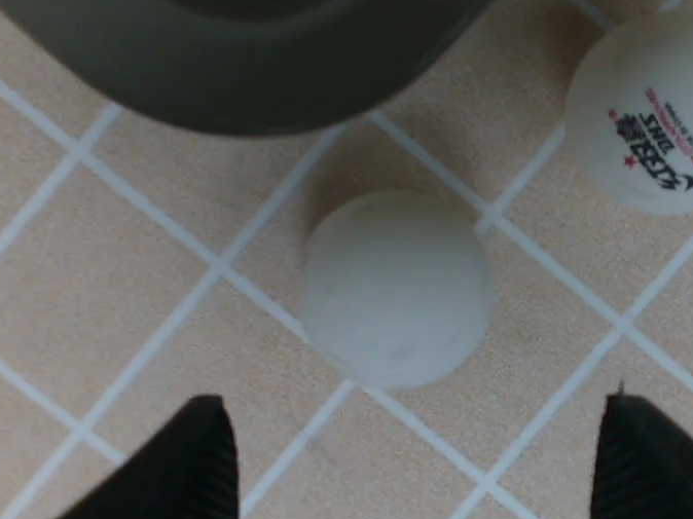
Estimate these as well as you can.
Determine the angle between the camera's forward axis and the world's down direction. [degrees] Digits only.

6

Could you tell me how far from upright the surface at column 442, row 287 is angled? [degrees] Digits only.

68

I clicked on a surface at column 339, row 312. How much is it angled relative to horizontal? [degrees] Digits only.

26

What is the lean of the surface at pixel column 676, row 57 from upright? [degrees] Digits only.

59

